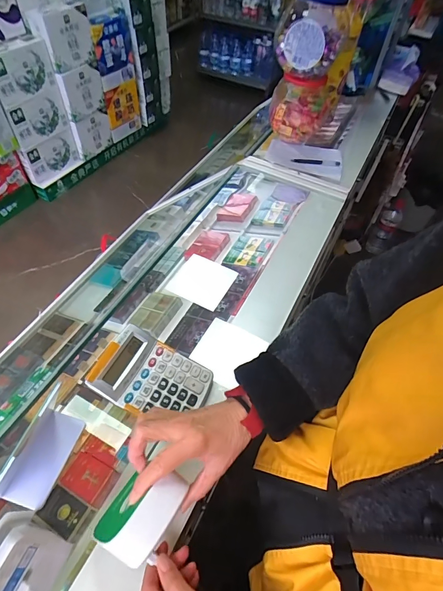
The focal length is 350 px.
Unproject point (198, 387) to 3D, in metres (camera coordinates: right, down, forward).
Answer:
(-0.033, 0.130, 0.496)

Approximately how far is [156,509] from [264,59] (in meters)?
2.83

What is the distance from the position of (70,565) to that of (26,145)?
1.77 m

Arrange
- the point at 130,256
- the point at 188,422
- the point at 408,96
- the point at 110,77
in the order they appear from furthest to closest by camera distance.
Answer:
the point at 110,77, the point at 408,96, the point at 130,256, the point at 188,422

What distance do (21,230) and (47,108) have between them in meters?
0.60

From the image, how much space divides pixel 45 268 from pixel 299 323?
1.57m

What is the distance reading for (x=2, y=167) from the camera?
1.67 meters

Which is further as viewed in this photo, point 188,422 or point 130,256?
point 130,256

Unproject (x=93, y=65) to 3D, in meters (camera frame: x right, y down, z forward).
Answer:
(-0.628, -1.132, 1.718)

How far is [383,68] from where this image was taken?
98.6cm

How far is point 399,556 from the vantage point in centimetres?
19.4

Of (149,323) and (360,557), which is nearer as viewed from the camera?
(360,557)

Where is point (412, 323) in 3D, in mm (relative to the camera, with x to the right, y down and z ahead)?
(134, 20, 245)

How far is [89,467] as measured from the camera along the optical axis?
23.00 inches

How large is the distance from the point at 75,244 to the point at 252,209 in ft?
3.65

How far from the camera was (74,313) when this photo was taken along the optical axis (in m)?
0.90

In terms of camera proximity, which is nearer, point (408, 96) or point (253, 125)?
point (408, 96)

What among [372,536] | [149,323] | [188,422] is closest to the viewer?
[372,536]

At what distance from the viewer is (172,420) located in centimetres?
37.7

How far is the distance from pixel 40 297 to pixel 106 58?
1241 mm

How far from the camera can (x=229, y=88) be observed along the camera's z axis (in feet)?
8.41

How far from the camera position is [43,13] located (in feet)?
4.87

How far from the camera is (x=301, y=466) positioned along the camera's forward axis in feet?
1.26
